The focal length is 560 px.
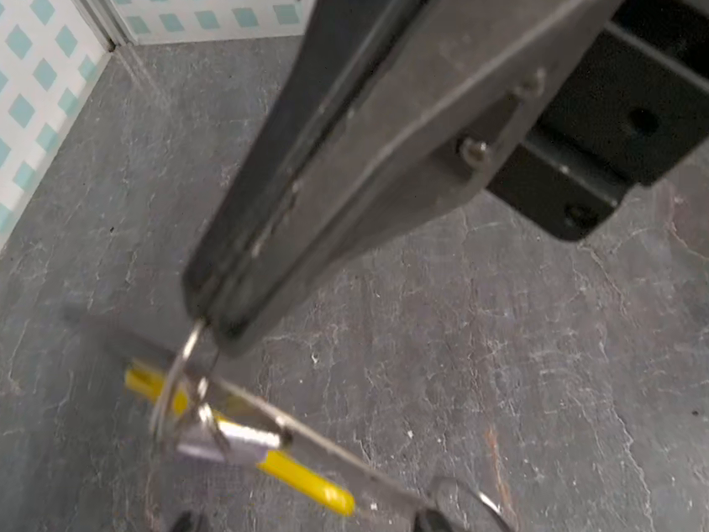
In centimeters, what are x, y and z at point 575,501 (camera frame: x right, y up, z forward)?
(13.9, -13.9, 38.5)

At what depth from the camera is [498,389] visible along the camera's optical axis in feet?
1.400

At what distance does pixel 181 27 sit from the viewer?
0.764m

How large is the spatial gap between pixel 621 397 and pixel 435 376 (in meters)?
0.124

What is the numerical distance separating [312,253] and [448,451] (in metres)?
0.362

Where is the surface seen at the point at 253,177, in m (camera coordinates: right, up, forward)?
(-0.015, 0.012, 0.079)

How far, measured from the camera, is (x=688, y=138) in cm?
11.4

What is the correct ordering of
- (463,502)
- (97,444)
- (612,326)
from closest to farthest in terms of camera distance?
(463,502) < (612,326) < (97,444)

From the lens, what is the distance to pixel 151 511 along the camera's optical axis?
1.430 ft

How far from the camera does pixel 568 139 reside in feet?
0.412

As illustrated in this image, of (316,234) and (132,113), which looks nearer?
(316,234)

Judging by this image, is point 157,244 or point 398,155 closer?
point 398,155

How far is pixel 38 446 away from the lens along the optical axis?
481mm

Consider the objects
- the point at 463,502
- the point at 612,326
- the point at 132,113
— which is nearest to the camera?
the point at 463,502

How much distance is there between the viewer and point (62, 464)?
46.9cm

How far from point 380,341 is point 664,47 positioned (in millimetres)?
369

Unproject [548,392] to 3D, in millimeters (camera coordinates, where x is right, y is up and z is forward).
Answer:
(135, -81, 419)

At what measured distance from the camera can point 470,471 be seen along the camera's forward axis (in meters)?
0.406

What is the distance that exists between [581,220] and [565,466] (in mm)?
307

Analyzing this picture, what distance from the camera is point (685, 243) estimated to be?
0.449 m

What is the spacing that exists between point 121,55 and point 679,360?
71.2cm

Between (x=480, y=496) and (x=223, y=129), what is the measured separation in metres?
0.432

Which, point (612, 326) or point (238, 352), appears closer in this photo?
point (238, 352)
